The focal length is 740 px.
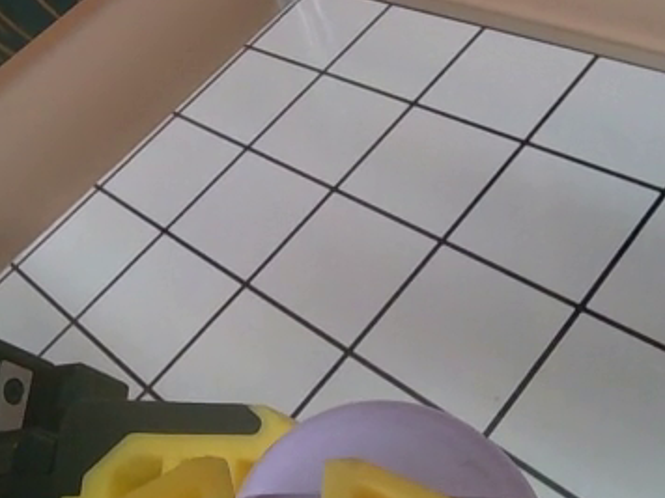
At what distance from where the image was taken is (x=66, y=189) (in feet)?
2.16

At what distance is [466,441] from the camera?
4.55 inches

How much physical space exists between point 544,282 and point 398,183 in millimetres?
134

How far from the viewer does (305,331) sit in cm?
49.2

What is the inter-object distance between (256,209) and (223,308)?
0.09m

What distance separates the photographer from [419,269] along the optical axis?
49.9cm

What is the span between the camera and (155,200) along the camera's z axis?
2.006 feet

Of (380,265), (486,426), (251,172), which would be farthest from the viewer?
(251,172)

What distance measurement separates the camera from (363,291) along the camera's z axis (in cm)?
50.0

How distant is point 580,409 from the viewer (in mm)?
415

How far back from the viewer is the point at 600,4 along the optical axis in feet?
1.90

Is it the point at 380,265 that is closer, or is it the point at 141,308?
the point at 380,265

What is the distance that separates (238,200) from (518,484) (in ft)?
1.60

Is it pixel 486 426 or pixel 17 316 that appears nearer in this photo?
pixel 486 426

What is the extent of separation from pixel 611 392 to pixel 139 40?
0.52m

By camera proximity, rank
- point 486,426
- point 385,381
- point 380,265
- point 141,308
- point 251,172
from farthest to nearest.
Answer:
point 251,172, point 141,308, point 380,265, point 385,381, point 486,426

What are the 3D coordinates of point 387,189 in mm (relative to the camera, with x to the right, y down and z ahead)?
(40, -44, 548)

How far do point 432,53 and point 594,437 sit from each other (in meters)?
0.35

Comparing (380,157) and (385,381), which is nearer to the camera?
(385,381)

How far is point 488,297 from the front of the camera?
0.47 metres

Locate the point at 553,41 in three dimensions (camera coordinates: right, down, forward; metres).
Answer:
(0.174, -0.164, 0.596)

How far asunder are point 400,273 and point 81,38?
1.226 ft

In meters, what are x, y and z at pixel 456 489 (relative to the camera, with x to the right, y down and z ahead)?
(0.018, 0.035, 0.110)
